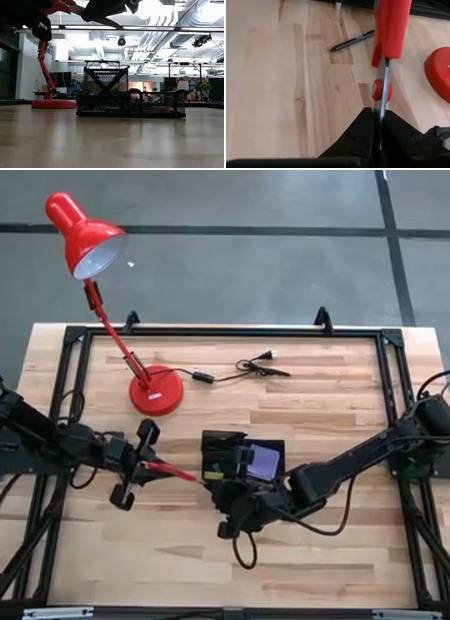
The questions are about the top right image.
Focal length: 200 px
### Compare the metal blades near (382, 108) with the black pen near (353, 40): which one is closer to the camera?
the metal blades

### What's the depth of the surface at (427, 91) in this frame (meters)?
0.360 m

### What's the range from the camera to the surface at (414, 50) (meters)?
0.424 m

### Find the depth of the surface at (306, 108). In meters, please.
0.292 m

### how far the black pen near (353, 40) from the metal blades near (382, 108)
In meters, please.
0.310 m

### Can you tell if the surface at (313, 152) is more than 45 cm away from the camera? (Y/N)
N

